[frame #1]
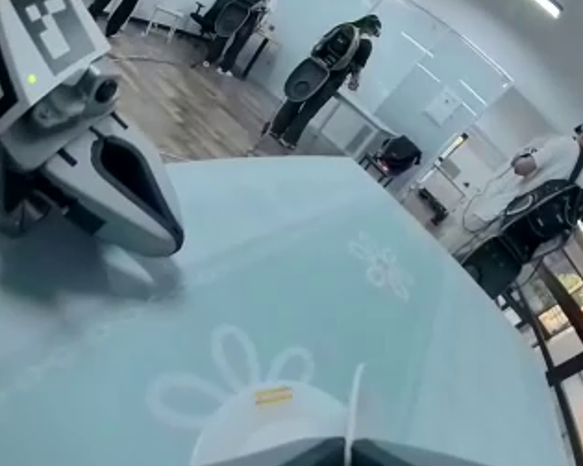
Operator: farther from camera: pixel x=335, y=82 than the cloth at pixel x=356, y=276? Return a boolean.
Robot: true
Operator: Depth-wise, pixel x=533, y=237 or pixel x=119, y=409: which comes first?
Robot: pixel x=119, y=409
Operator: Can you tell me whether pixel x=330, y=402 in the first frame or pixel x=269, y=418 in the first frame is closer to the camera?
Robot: pixel x=269, y=418 in the first frame
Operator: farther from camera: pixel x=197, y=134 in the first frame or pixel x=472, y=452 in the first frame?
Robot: pixel x=197, y=134 in the first frame
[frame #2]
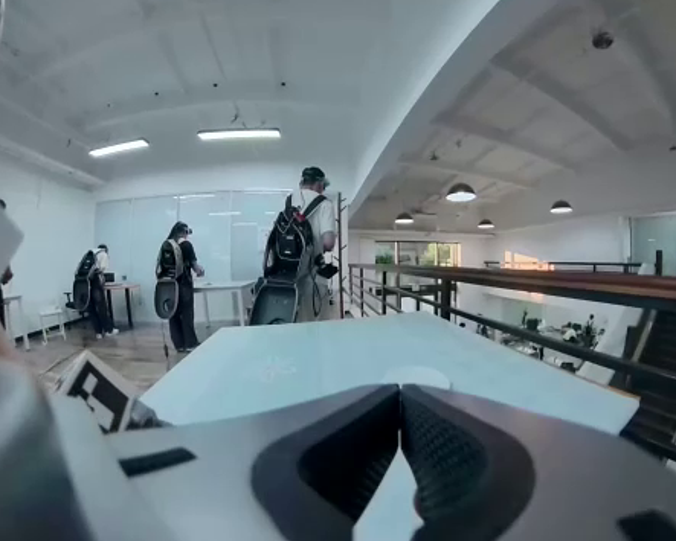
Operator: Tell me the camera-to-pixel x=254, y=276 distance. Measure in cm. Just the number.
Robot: 430.1
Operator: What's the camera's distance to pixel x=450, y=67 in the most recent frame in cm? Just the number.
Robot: 92.1
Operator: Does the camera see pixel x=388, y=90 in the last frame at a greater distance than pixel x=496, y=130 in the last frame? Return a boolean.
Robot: false
